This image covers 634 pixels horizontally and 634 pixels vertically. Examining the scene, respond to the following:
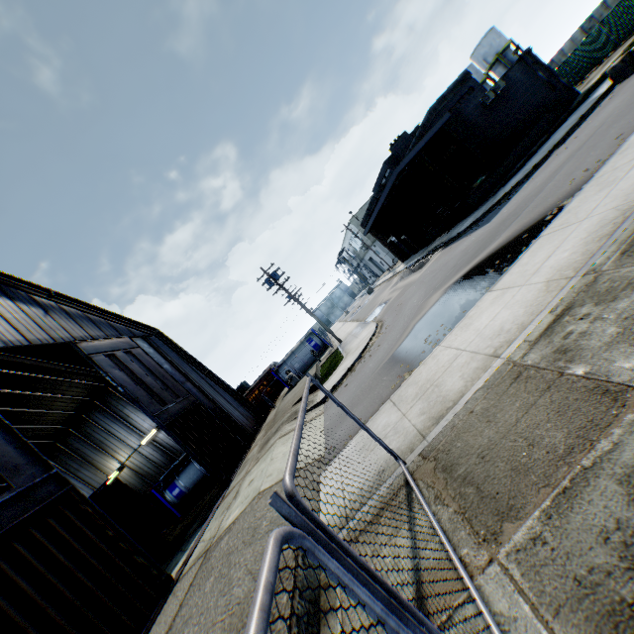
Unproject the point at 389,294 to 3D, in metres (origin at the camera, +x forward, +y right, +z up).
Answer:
(27.36, 6.28, 1.92)

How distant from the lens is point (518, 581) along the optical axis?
260 centimetres

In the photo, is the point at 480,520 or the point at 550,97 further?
the point at 550,97

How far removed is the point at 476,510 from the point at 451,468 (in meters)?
0.85

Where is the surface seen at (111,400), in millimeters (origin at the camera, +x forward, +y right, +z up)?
(24312, -15765, -6420)

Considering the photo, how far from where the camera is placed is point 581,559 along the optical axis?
2369 millimetres

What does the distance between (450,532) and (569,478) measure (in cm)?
138

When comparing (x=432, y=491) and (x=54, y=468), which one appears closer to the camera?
(x=432, y=491)

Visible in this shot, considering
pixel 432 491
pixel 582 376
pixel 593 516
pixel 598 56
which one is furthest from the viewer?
pixel 598 56

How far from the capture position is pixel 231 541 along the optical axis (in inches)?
322

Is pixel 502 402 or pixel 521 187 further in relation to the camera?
pixel 521 187

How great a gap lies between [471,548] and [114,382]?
16925 mm

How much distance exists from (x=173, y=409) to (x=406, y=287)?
16504 mm

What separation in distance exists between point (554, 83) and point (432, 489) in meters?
30.2

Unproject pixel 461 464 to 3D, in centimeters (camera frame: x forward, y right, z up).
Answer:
(418, 190, -194)

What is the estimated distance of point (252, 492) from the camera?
10367 mm

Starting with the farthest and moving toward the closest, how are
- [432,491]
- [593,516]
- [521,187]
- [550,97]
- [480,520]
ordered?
[550,97]
[521,187]
[432,491]
[480,520]
[593,516]

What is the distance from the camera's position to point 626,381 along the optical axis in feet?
10.3

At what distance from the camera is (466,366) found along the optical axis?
6.07 m

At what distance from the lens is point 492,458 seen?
12.5 ft

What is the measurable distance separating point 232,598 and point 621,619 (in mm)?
6000

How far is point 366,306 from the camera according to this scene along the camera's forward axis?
3850 centimetres

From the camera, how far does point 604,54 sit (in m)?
25.0
